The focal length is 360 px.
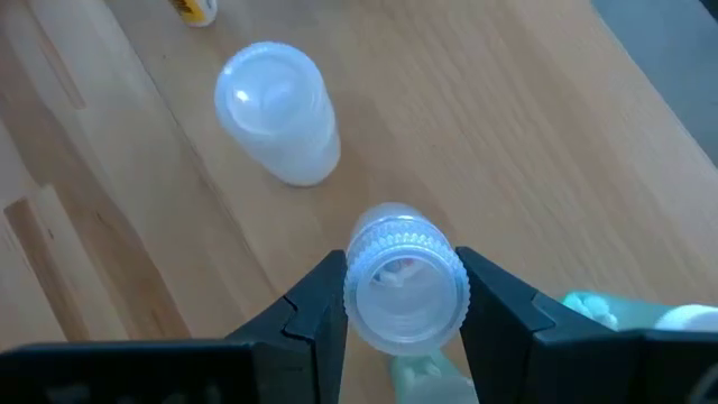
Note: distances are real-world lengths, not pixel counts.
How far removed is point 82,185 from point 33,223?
5.0 cm

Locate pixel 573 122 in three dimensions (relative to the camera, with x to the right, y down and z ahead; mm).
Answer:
(95, -36, 165)

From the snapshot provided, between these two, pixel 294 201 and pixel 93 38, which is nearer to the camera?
pixel 294 201

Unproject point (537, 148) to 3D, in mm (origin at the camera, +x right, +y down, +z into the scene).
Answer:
(77, -24, 163)

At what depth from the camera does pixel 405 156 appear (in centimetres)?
16.1

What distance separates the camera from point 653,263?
0.520 ft

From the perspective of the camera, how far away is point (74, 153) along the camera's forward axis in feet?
1.009

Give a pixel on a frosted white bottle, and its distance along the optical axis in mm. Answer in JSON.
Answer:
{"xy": [282, 113], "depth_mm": 102}

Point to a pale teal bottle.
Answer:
[588, 309]

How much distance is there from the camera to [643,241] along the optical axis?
0.523ft

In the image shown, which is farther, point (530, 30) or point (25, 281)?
point (25, 281)

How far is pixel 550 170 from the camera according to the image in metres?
0.162

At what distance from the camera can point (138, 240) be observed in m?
0.300

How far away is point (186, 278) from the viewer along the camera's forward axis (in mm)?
297

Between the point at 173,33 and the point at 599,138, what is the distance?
201mm

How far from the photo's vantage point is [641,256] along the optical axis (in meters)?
0.159

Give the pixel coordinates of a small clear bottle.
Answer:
[401, 290]

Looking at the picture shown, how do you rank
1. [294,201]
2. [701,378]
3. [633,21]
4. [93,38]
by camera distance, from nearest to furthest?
[701,378], [294,201], [93,38], [633,21]

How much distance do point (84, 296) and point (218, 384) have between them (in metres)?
0.342

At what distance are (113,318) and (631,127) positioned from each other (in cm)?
37.3
